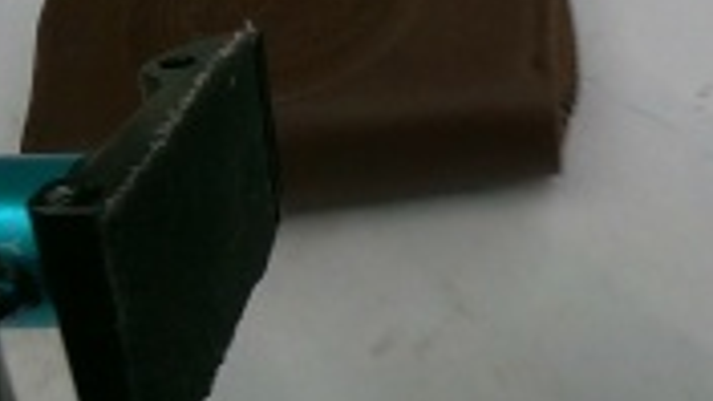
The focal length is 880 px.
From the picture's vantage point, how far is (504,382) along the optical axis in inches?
6.03

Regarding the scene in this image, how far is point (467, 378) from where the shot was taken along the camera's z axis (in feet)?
0.511

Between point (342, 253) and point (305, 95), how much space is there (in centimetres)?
3.3

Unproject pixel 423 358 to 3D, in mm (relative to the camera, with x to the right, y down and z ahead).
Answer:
(12, 28, 160)

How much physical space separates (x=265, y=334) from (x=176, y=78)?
0.270 ft

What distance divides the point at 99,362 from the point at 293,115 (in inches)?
3.50

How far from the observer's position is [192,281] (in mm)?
90

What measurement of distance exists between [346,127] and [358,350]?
0.040m

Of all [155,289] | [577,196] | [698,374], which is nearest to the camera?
[155,289]

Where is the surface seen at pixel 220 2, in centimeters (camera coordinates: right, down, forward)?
(-2.6, -4.0, 18.1)

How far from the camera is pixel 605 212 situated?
6.53 inches

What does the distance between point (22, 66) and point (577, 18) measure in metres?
0.134

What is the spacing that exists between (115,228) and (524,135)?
9.7cm

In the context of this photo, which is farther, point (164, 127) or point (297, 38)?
point (297, 38)

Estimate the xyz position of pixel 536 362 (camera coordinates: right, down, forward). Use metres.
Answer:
(0.032, 0.028, 0.154)

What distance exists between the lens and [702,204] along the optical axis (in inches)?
6.34

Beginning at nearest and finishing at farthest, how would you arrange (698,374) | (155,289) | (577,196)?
(155,289) < (698,374) < (577,196)

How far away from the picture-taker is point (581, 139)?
17.6 cm

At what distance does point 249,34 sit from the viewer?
0.350 feet

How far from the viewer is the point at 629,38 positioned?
187 millimetres

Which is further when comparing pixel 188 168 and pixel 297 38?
pixel 297 38

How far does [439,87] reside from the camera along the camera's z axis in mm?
158
